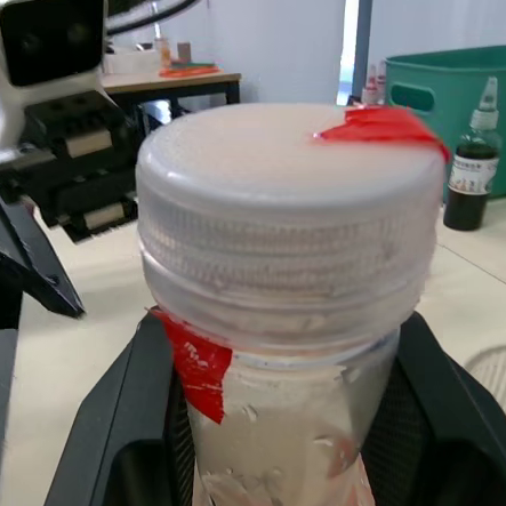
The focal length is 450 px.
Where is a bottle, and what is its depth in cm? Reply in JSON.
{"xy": [479, 147], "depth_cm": 43.0}
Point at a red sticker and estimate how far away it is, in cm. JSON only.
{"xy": [202, 362], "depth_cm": 6.0}
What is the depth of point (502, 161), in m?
0.50
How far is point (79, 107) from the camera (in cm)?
17.7
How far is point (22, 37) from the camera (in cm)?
15.6
